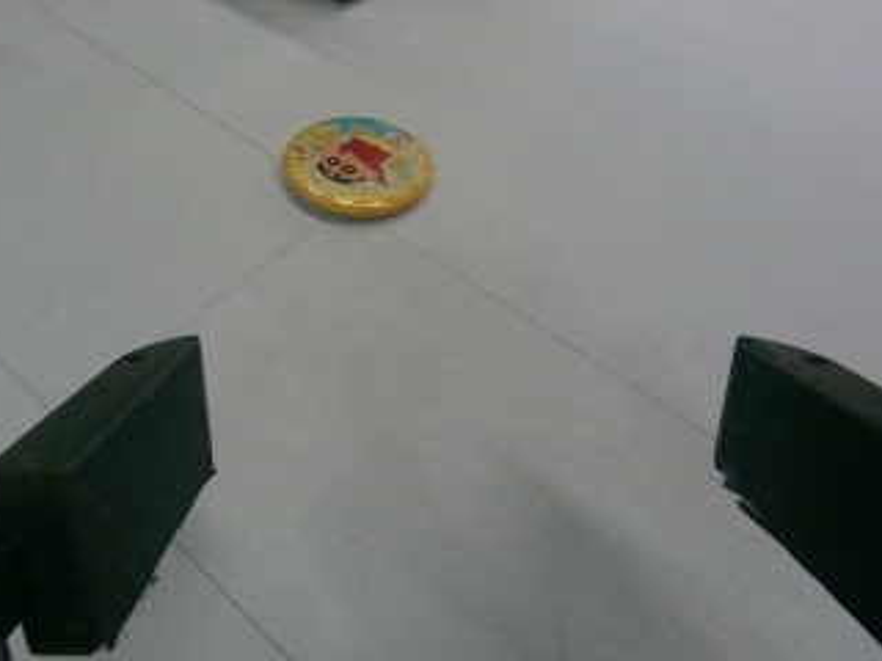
Input: the round sticker at (356, 166) how wide
Output: roughly 4.3 centimeters
Input: Report the depth value at the round sticker at (356, 166).
Output: Somewhere near 17.3 centimeters.
